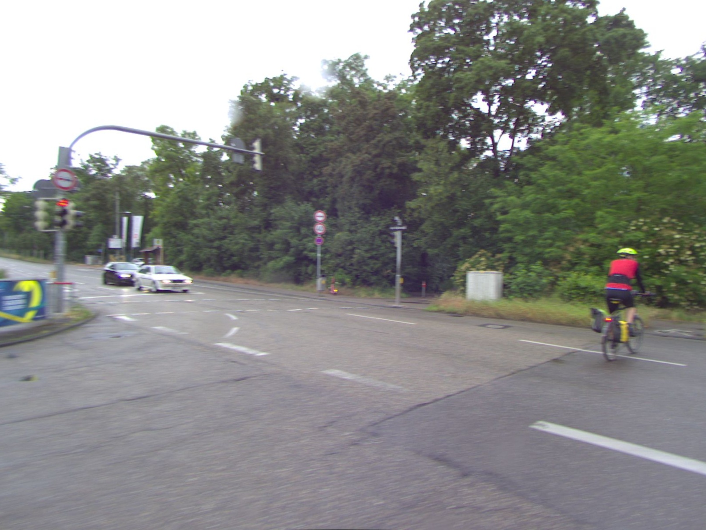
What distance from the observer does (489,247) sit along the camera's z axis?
22.9 meters

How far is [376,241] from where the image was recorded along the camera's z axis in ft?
89.0

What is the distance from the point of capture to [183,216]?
45.9 metres

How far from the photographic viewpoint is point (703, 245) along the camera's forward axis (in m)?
16.6

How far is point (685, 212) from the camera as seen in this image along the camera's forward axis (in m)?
17.3

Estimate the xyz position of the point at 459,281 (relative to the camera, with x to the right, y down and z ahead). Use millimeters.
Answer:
(5248, 761, 21607)

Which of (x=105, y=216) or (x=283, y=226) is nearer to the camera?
(x=283, y=226)

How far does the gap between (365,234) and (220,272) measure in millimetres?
15407

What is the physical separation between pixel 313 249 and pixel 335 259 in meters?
2.58

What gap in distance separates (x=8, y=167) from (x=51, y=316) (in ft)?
103

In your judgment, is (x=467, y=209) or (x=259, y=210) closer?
(x=467, y=209)

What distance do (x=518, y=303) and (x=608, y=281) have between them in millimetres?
6725

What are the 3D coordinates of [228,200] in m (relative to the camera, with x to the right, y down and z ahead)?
(-11.98, -6.01, 41.67)

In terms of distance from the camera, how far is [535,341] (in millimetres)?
8922

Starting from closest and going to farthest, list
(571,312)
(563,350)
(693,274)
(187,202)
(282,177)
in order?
(563,350)
(571,312)
(693,274)
(282,177)
(187,202)

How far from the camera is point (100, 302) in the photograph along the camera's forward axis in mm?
15634

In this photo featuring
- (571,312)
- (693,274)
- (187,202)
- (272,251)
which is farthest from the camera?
(187,202)

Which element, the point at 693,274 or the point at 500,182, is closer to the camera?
the point at 693,274

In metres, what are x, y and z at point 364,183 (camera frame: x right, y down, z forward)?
(0.76, -5.19, 28.81)

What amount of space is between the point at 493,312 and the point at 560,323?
7.12 feet

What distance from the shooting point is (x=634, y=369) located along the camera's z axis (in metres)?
6.63

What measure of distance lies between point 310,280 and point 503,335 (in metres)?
21.9

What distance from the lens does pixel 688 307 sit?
16.1 m
